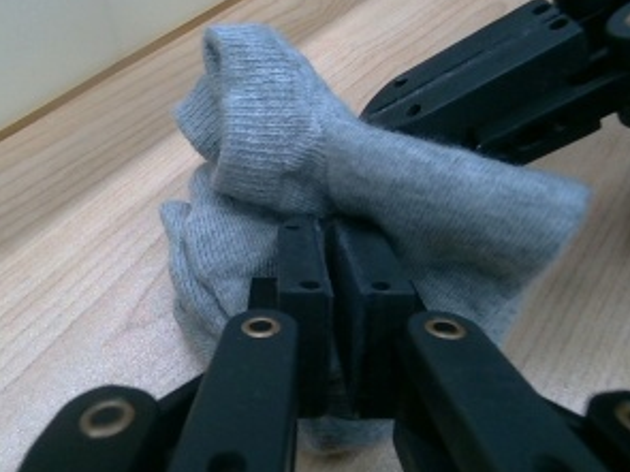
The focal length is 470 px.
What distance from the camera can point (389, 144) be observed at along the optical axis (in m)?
0.085

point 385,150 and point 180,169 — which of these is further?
point 180,169

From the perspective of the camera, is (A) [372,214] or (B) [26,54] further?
(B) [26,54]

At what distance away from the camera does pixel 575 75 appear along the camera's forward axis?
80 mm

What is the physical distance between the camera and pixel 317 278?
7.4 cm

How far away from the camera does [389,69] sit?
176 mm

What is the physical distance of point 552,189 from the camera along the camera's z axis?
77 millimetres

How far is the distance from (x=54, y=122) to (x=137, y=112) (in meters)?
0.028

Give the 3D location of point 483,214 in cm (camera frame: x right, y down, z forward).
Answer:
(2.8, -0.4, 7.9)

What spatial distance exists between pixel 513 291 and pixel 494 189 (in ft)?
0.060

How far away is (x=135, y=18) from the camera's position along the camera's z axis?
15.8 cm

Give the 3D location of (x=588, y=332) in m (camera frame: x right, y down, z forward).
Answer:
(0.068, 0.024, 0.121)

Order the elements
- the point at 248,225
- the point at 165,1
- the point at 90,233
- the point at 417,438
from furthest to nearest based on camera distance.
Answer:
the point at 165,1 → the point at 90,233 → the point at 248,225 → the point at 417,438

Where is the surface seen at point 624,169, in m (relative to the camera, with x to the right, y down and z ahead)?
(0.098, -0.021, 0.154)

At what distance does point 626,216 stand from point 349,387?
11.3cm

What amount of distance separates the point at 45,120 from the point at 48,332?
0.080 meters

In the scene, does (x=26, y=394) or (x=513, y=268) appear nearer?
(x=513, y=268)

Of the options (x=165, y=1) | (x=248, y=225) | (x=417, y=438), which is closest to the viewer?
(x=417, y=438)

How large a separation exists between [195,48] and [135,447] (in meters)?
0.165

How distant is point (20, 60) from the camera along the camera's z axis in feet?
0.437

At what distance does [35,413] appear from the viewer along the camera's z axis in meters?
0.100

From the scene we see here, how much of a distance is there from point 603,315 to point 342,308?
8.3 centimetres

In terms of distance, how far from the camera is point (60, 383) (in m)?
0.104
